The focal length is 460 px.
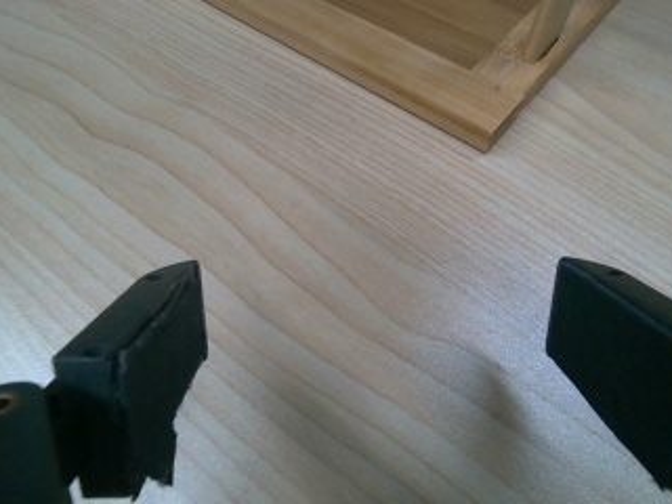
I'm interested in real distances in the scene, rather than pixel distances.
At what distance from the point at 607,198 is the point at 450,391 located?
0.260 ft

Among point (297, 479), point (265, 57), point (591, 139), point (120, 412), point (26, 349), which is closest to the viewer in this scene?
point (120, 412)

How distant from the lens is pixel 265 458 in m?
0.113

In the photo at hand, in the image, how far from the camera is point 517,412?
11.3 centimetres

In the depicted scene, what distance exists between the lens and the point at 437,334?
0.406ft

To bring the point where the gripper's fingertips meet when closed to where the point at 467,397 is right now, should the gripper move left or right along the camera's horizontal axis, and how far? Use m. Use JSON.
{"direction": "right", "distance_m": 0.024}

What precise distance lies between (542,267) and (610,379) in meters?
0.056

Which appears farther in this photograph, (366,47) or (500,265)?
(366,47)

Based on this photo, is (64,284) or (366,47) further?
(366,47)

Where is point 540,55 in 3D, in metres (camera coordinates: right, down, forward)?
(0.071, -0.068, 0.156)

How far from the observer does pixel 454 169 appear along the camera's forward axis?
149 mm

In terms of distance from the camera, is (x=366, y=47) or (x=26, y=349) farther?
(x=366, y=47)

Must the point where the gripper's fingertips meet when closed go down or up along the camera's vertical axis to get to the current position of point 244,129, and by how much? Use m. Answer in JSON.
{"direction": "up", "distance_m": 0.050}

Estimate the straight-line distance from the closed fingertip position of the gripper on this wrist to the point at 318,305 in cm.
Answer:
2.5

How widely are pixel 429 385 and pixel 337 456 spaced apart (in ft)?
0.096

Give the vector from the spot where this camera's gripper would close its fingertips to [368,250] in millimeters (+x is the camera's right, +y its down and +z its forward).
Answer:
(0, -7, 25)

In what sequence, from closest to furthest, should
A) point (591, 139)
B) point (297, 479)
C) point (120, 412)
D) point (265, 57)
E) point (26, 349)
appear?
point (120, 412)
point (297, 479)
point (26, 349)
point (591, 139)
point (265, 57)

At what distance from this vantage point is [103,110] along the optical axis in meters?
0.173

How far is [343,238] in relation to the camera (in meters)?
0.140

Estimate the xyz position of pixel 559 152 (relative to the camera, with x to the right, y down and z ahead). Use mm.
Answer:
(74, -33, 149)

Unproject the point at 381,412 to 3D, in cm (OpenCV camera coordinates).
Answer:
(1.2, 4.1, 11.6)

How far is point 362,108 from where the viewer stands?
16.4 cm

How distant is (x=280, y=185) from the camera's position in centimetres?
15.1

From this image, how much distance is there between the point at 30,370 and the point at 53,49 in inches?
5.48

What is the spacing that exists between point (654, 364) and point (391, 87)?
12.0 cm

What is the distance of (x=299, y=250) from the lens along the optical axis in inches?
5.48

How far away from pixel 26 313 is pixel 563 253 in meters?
0.160
